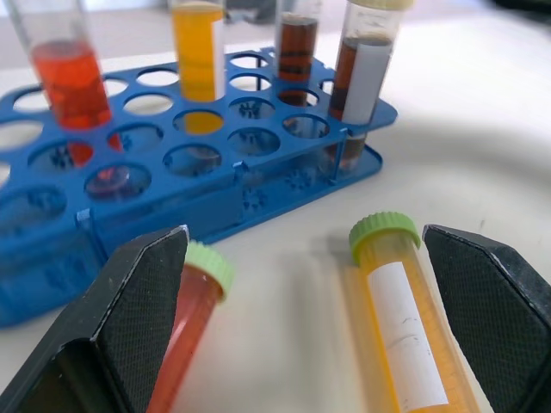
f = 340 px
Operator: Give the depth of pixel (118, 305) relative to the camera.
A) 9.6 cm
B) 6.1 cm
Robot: B
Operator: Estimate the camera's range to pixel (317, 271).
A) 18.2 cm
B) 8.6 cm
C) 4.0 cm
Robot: A
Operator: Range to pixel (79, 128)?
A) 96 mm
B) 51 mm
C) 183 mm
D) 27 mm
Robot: C
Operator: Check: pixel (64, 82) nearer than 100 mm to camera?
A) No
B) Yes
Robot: A
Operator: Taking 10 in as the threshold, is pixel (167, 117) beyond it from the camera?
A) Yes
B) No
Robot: B
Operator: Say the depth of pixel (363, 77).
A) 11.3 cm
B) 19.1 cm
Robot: B
